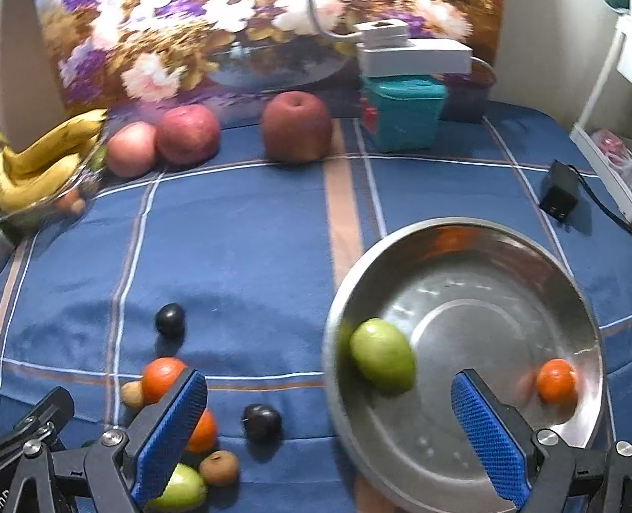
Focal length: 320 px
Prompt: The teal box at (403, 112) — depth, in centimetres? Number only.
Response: 28.5

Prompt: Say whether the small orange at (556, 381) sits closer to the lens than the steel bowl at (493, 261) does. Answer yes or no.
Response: yes

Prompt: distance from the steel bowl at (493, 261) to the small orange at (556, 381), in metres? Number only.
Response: 0.115

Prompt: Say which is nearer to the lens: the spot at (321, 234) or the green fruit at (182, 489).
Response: green fruit at (182, 489)

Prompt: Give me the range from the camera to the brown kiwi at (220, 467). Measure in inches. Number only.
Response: 6.2

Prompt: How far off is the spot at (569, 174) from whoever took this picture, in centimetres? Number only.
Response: 26.7

